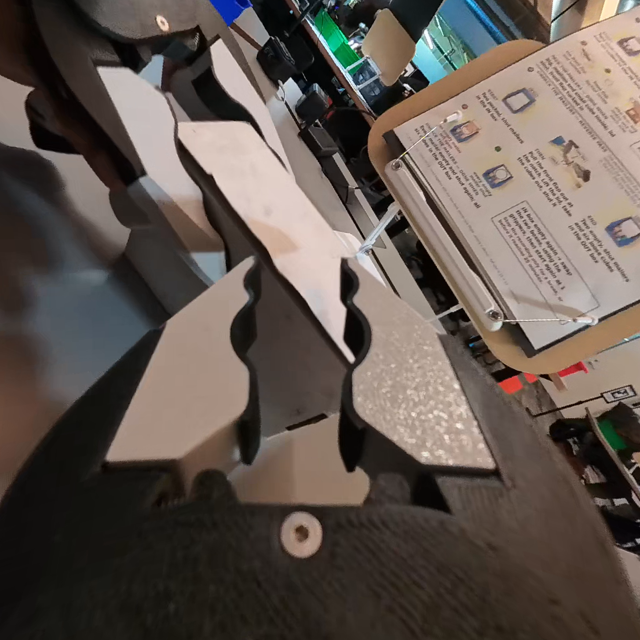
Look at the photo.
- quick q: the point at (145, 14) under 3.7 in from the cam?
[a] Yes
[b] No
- [b]
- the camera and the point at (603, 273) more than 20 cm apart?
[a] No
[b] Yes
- [b]
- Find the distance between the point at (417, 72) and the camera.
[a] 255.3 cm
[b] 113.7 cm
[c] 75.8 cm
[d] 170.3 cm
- [a]
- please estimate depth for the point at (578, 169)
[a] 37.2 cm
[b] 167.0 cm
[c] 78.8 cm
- [a]
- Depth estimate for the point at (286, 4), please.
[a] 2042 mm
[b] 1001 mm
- [a]
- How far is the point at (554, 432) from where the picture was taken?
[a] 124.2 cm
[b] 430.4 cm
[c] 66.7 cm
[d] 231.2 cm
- [b]
